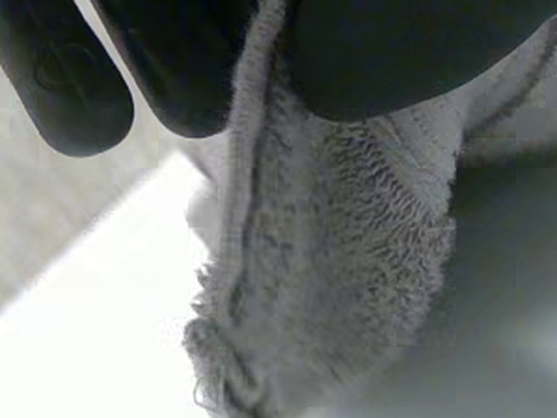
Input: How far away from the viewer does the point at (43, 155) sit?
Output: around 575 millimeters
Input: How far is the point at (21, 163) from the point at (43, 155)?
Output: around 18 millimeters
Input: How far away does the point at (21, 163) sit from the point where this was shot?
Output: around 570 millimeters
Input: From the viewpoint of this shot, is the point at (32, 286) under 800 millimeters away? Return a boolean.
Output: true
Input: Please tell me the depth of the point at (25, 271) as seen from the camera.
Output: around 584 millimeters
